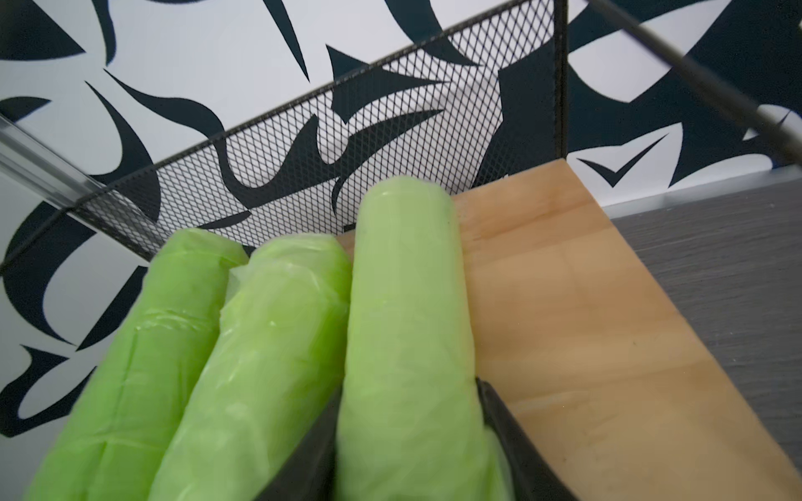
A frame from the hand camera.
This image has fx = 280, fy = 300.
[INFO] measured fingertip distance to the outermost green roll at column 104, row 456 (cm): 10.8
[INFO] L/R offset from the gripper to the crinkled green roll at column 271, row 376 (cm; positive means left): +4.4
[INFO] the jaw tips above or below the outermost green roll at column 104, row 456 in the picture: above
